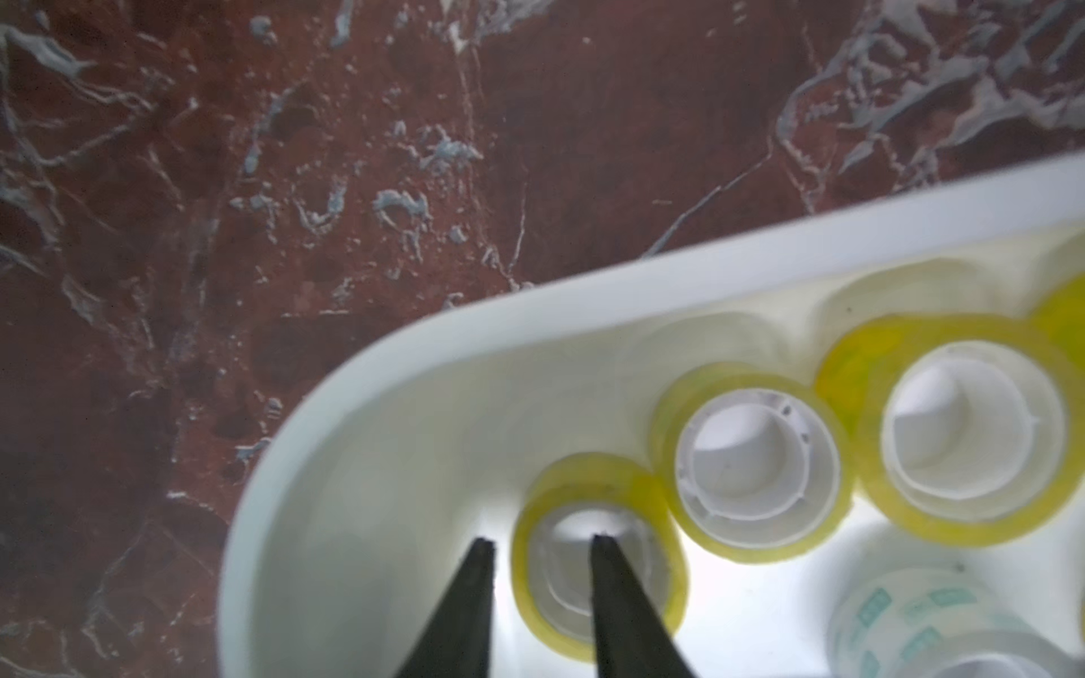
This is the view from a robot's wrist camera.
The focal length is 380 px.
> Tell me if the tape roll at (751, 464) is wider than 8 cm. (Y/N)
N
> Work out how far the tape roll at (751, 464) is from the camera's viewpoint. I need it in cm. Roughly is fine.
10 cm, roughly.
